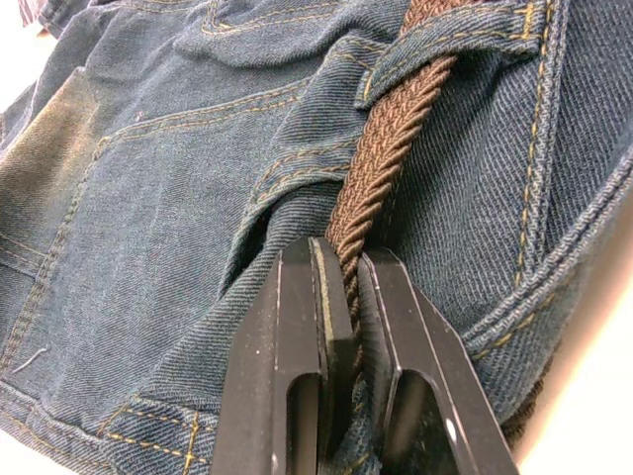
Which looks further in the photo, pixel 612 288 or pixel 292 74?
pixel 292 74

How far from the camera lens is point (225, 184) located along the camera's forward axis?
13.8 cm

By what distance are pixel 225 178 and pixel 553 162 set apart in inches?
4.01

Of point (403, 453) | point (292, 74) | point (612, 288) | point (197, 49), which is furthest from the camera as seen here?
point (197, 49)

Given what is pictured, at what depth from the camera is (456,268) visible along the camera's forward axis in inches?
3.46

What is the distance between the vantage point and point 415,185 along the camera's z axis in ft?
0.319

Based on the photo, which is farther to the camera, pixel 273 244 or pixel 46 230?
pixel 46 230

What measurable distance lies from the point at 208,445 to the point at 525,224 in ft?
0.258

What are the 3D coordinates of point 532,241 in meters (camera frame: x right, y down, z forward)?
(0.043, 0.001, 0.076)

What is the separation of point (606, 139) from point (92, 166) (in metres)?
0.229

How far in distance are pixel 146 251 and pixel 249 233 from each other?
58 mm

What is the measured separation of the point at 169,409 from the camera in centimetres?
8.5

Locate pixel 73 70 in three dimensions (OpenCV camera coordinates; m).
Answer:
(-0.164, -0.114, 0.261)

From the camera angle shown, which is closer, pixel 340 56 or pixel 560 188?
pixel 560 188

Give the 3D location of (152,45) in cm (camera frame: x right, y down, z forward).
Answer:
(-10.0, -11.9, 23.7)

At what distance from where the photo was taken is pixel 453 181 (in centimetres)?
9.6

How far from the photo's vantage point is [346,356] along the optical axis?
2.47 inches

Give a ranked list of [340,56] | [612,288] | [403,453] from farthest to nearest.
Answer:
[340,56]
[612,288]
[403,453]

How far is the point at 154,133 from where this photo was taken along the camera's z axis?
7.34 inches

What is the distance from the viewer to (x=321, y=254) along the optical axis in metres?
0.076

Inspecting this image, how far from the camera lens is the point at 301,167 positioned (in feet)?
0.344

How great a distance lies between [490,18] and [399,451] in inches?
3.54

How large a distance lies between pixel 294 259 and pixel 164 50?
20.2 cm
